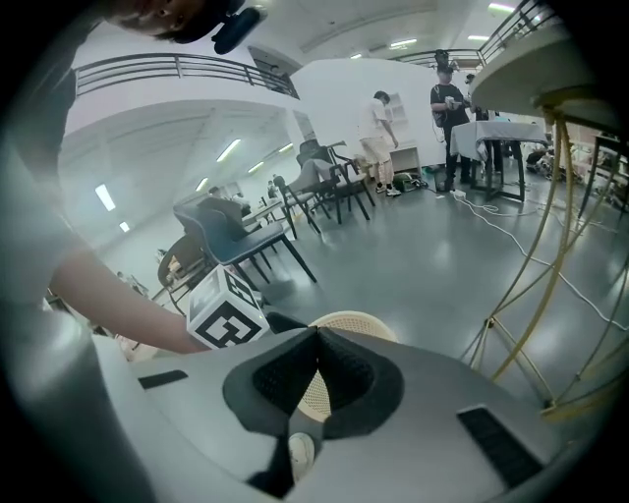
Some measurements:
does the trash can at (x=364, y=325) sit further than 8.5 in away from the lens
Yes

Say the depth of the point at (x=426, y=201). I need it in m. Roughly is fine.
Approximately 1.47 m

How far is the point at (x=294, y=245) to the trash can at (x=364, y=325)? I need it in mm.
Approximately 1483 mm

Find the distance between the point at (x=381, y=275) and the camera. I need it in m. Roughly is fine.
Approximately 0.85 m

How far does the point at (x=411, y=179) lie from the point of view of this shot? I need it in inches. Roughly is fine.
Approximately 73 in

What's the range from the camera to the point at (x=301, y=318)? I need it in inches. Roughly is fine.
Approximately 32 in

